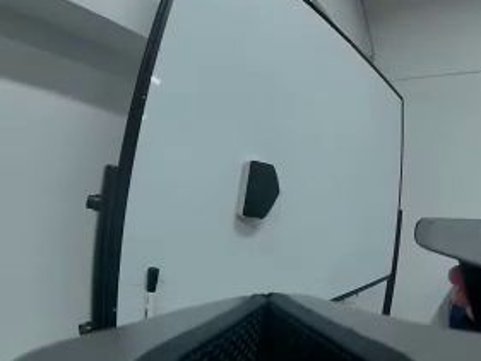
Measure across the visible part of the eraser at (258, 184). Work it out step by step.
True size ≈ 11.6 cm
Opposite edges: (258, 161), (258, 219)
Apparent size = 219 − 161 = 58 px
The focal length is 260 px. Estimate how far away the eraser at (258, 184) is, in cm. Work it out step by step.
Depth = focal length × true size ÷ apparent size = 260 × 11.6 ÷ 58 = 52.0 cm
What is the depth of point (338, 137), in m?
0.777
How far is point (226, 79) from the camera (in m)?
0.494
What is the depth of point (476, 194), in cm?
146.6
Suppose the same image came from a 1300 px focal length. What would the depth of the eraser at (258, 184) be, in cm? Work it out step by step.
Depth = focal length × true size ÷ apparent size = 1300 × 11.6 ÷ 58 = 260.0 cm
